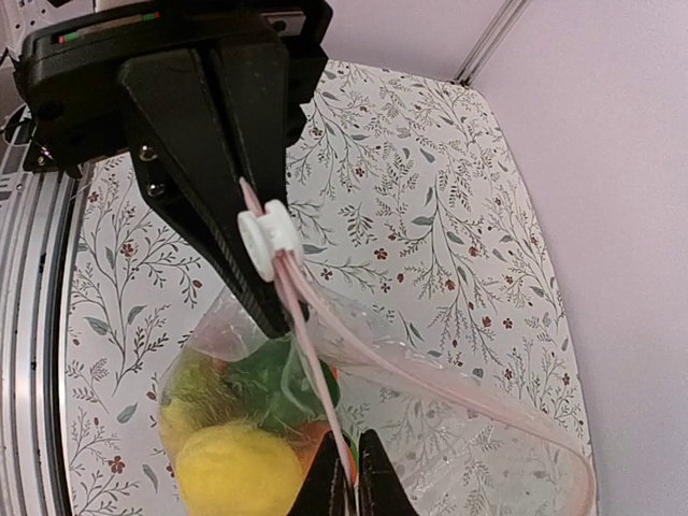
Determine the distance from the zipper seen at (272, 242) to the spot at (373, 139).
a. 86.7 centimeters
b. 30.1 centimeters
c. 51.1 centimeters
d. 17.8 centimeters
c
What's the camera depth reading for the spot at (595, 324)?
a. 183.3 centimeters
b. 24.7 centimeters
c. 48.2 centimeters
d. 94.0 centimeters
c
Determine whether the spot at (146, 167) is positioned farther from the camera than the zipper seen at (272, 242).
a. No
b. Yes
b
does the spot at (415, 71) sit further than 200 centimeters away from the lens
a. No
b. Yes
a
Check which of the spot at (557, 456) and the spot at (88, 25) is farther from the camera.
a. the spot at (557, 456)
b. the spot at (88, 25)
a
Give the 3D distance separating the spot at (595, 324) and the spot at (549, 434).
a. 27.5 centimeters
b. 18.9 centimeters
b
